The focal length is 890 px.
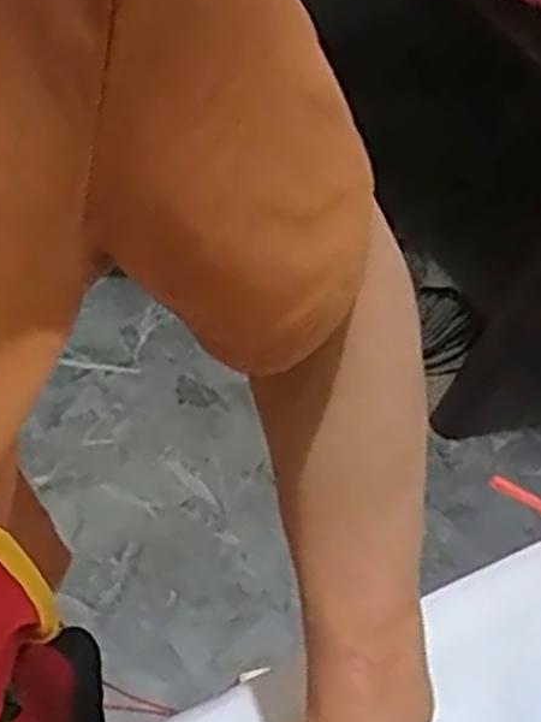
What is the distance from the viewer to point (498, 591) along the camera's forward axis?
1.724ft

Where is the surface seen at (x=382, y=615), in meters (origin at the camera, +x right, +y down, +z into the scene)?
(0.044, 0.102, 0.355)

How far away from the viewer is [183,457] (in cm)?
161.8

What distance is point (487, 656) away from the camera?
1.668 ft

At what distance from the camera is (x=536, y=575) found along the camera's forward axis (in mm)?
524

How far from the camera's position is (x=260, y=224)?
0.274 metres

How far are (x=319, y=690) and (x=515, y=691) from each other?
7.56 inches

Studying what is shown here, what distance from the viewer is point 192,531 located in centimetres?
151.6

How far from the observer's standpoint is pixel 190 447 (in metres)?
1.631

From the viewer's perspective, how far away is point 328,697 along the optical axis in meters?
0.350

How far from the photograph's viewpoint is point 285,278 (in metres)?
0.281

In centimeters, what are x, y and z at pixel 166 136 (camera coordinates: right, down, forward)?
(-2.7, -5.5, 23.0)

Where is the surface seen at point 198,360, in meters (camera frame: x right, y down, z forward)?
(-0.148, 0.004, 1.802)
